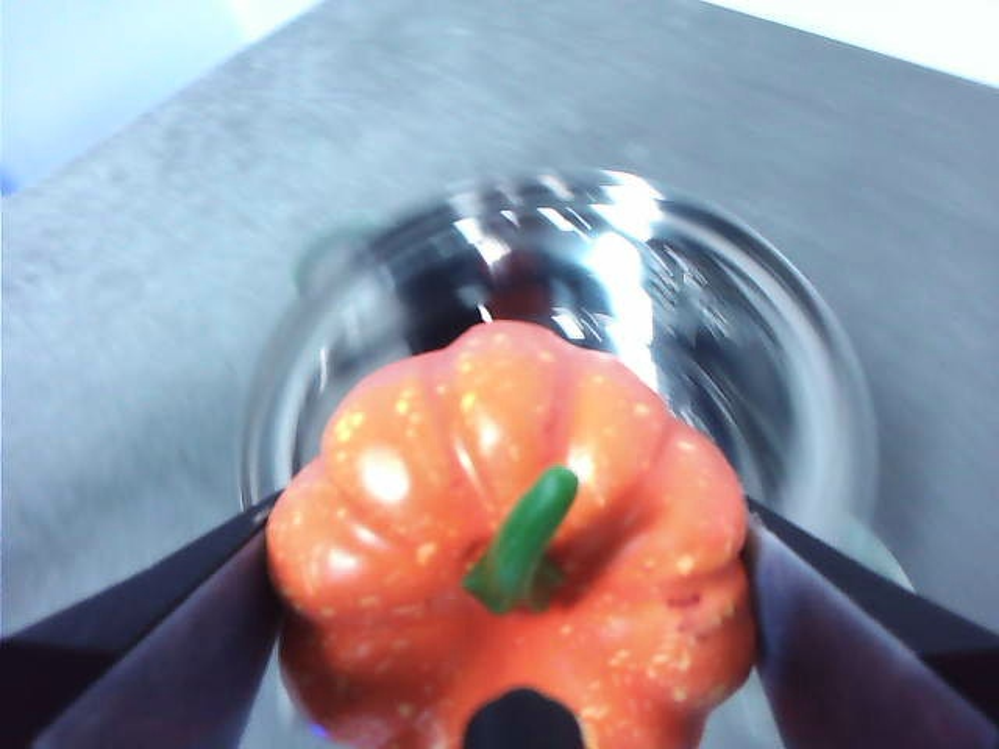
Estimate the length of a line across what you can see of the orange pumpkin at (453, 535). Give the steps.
Physical size ≈ 6.4 cm
Opposite edges: (267, 535), (743, 535)
Size in pixels = 743 − 267 = 476 px
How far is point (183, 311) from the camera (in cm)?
52.6
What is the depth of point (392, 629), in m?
0.08
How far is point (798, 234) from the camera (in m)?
0.48
